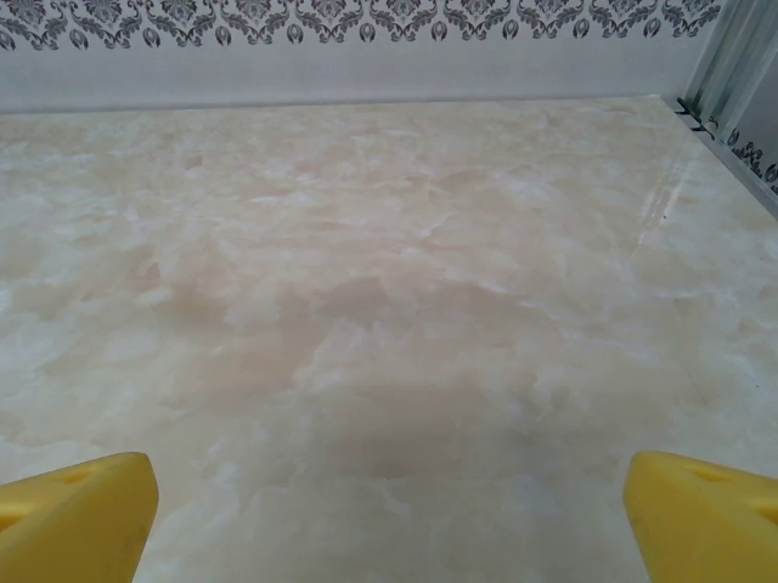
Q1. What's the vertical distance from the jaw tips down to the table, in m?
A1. 0.089 m.

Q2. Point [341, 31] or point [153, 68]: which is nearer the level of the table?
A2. Point [153, 68].

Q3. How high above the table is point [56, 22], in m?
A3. 0.053 m.

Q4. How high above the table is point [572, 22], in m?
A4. 0.047 m.

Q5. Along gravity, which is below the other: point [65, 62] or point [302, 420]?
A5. Point [302, 420].

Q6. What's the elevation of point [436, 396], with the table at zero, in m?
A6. 0.000 m.

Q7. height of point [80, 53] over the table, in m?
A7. 0.031 m.

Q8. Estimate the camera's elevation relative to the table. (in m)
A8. 0.181 m.

